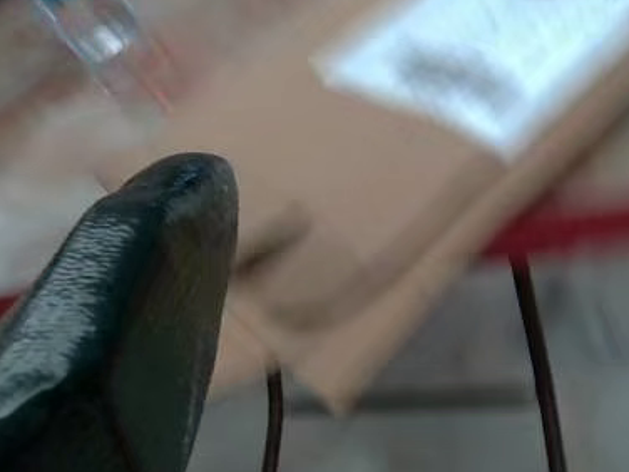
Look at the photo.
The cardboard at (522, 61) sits 218 mm from the camera.
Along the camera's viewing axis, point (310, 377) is 172 mm out.
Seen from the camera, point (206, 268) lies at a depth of 84 mm.
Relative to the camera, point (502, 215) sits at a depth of 181 mm.
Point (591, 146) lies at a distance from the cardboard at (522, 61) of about 44 mm.
